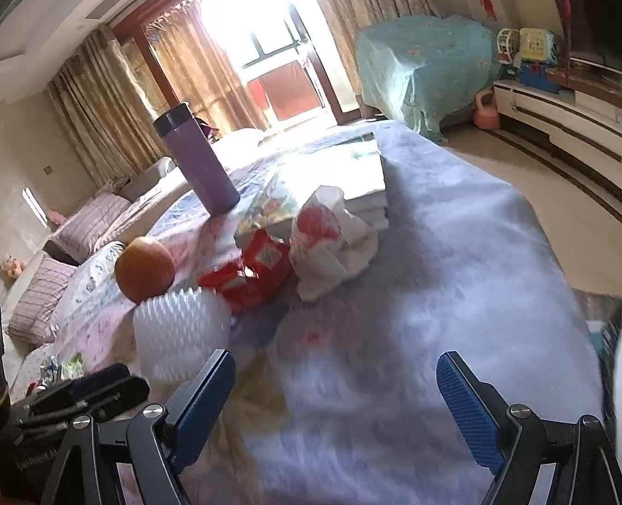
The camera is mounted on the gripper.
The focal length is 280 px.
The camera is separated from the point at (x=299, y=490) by 10.4 centimetres.
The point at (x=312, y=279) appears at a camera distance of 20.8 centimetres.
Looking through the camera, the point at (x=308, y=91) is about 306.2 centimetres away.
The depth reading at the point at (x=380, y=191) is 22.8 centimetres.
